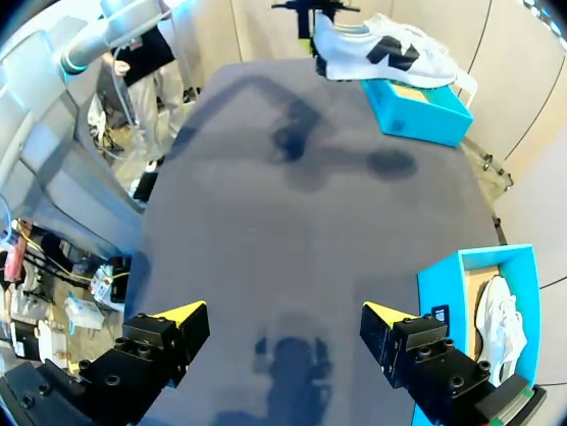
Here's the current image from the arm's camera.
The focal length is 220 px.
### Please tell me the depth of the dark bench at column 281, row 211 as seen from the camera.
Roughly 17.9 inches

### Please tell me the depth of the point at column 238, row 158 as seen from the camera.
Roughly 21.1 inches

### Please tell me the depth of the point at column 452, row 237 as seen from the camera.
Roughly 15.7 inches

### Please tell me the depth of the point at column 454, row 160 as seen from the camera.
Roughly 20.1 inches

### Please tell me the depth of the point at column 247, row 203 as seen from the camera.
Roughly 18.5 inches

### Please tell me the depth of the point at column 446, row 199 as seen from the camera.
Roughly 17.6 inches

